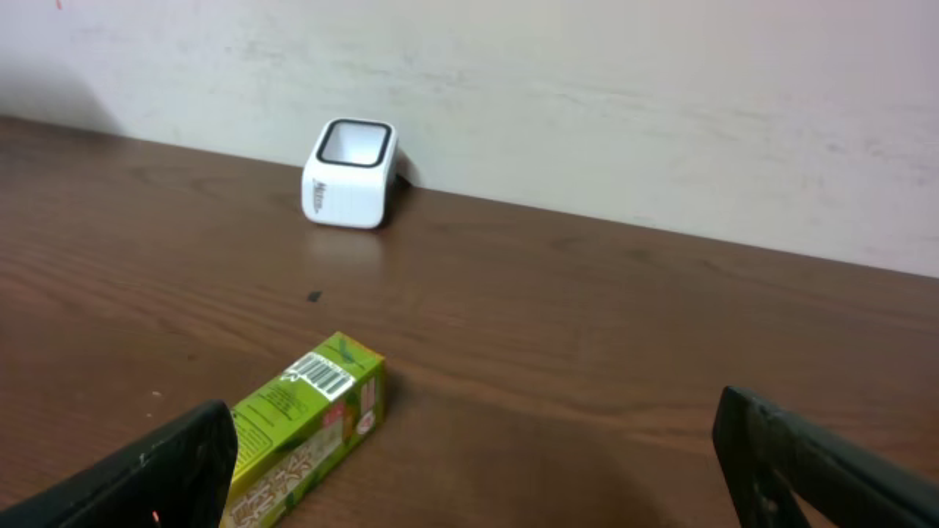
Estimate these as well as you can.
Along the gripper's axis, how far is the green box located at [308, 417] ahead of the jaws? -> About 3.9 inches.
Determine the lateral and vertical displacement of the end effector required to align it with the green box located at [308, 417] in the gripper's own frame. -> Left by 2.9 inches / down by 3.4 inches.
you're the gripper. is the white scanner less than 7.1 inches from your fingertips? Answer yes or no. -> No.
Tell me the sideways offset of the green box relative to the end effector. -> Left by 2.9 inches.
